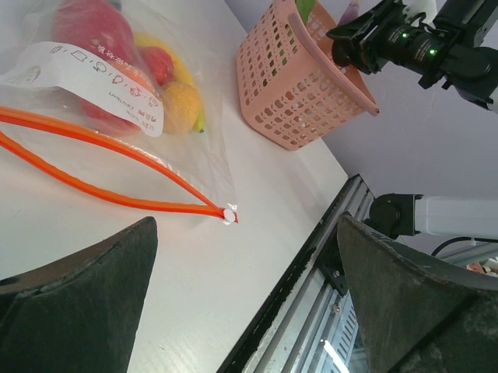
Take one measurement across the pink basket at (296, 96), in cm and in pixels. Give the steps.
Actual span ≈ 24.2 cm
Opposite edges: (262, 17), (322, 134)
Span in pixels = √((322 - 262)² + (134 - 17)²) = 131 px
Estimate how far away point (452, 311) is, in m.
0.065
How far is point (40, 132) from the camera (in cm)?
26.6
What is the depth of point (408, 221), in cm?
44.5
